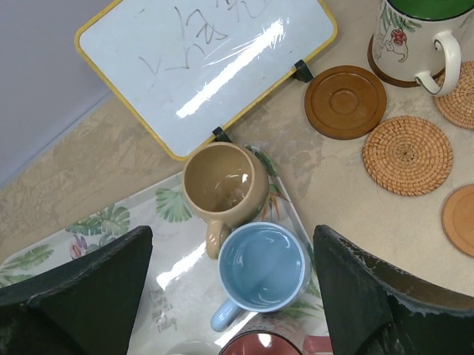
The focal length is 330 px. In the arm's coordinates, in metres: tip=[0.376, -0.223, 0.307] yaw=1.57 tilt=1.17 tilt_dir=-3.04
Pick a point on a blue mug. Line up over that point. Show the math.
Blue mug: pixel (263, 261)
Spot straight below the gripper: (290, 267)
Error right in the picture ≈ -0.034 m
Error up in the picture ≈ 0.008 m
Picture right, in the arm's axes = (cos(yaw), sin(yaw)) = (cos(1.57), sin(1.57)) = (0.001, 1.000)
Picture up, in the arm's axes = (-sin(yaw), cos(yaw)) = (-1.000, 0.001)
Move = error right × picture right + error up × picture up = -0.034 × (0.001, 1.000) + 0.008 × (-1.000, 0.001) = (-0.008, -0.034) m
Goal = tip + move = (0.376, -0.223) + (-0.008, -0.034) = (0.368, -0.257) m
Length of the move = √((-0.008)² + (-0.034)²) = 0.035 m
Lined up already (within 0.02 m)? 0.035 ≥ 0.02, so no
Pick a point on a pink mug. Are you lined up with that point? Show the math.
Pink mug: pixel (272, 346)
Spot straight below the gripper: (290, 267)
Error right in the picture ≈ -0.008 m
Error up in the picture ≈ -0.072 m
Picture right, in the arm's axes = (cos(yaw), sin(yaw)) = (cos(1.57), sin(1.57)) = (0.001, 1.000)
Picture up, in the arm's axes = (-sin(yaw), cos(yaw)) = (-1.000, 0.001)
Move = error right × picture right + error up × picture up = -0.008 × (0.001, 1.000) + (-0.072) × (-1.000, 0.001) = (0.072, -0.008) m
Goal = tip + move = (0.376, -0.223) + (0.072, -0.008) = (0.448, -0.231) m
Length of the move = √(0.072² + (-0.008)²) = 0.072 m
Lined up (within 0.02 m)? 0.072 ≥ 0.02, so no
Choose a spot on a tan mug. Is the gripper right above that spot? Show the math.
Tan mug: pixel (224, 177)
Spot straight below the gripper: (290, 267)
Error right in the picture ≈ -0.084 m
Error up in the picture ≈ 0.118 m
Picture right, in the arm's axes = (cos(yaw), sin(yaw)) = (cos(1.57), sin(1.57)) = (0.001, 1.000)
Picture up, in the arm's axes = (-sin(yaw), cos(yaw)) = (-1.000, 0.001)
Move = error right × picture right + error up × picture up = -0.084 × (0.001, 1.000) + 0.118 × (-1.000, 0.001) = (-0.118, -0.084) m
Goal = tip + move = (0.376, -0.223) + (-0.118, -0.084) = (0.258, -0.307) m
Length of the move = √((-0.118)² + (-0.084)²) = 0.145 m
Lined up (within 0.02 m)? 0.145 ≥ 0.02, so no
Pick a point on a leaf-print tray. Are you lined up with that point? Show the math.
Leaf-print tray: pixel (183, 294)
Spot straight below the gripper: (290, 267)
Error right in the picture ≈ -0.142 m
Error up in the picture ≈ -0.033 m
Picture right, in the arm's axes = (cos(yaw), sin(yaw)) = (cos(1.57), sin(1.57)) = (0.001, 1.000)
Picture up, in the arm's axes = (-sin(yaw), cos(yaw)) = (-1.000, 0.001)
Move = error right × picture right + error up × picture up = -0.142 × (0.001, 1.000) + (-0.033) × (-1.000, 0.001) = (0.033, -0.142) m
Goal = tip + move = (0.376, -0.223) + (0.033, -0.142) = (0.409, -0.365) m
Length of the move = √(0.033² + (-0.142)²) = 0.146 m
Lined up (within 0.02 m)? 0.146 ≥ 0.02, so no
